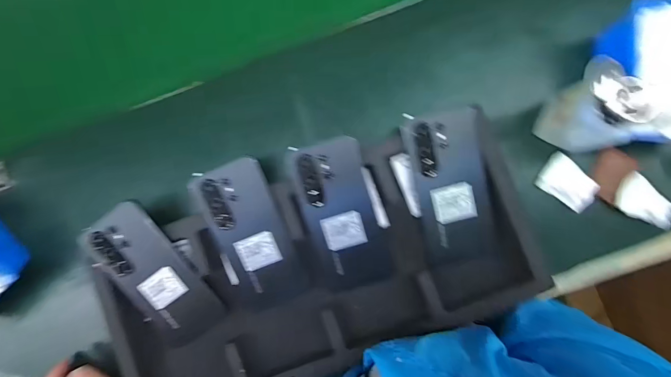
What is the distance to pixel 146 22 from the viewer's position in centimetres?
55.8

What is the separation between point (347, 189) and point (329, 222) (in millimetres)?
42

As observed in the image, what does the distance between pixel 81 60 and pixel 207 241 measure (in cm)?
35.6

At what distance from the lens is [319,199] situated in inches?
14.17

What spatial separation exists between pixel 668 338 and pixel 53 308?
1262mm

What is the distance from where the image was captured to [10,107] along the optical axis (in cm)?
39.7

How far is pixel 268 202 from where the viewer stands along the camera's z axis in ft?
1.20

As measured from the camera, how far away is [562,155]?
0.38 metres

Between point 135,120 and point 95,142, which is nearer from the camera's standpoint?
point 95,142

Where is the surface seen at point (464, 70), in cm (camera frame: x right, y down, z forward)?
(15.1, -13.8, 38.2)

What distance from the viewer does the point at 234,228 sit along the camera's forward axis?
364mm

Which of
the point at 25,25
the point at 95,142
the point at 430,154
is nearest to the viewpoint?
the point at 430,154

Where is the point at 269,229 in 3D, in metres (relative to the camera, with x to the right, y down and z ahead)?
(-0.075, 0.046, 0.370)

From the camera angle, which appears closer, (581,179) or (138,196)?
(581,179)

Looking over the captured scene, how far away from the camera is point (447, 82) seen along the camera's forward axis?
1.283 ft

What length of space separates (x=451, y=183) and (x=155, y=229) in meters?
0.34

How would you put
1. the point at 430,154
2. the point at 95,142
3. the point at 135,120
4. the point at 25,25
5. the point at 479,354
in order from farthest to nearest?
the point at 135,120 → the point at 95,142 → the point at 25,25 → the point at 430,154 → the point at 479,354

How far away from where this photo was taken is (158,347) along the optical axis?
15.13 inches

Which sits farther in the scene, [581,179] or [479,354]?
[581,179]

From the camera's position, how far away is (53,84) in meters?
0.45

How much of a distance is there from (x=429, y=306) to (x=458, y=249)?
0.07 m

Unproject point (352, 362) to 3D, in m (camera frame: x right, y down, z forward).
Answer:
(0.019, 0.192, 0.361)

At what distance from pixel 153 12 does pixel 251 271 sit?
493 mm
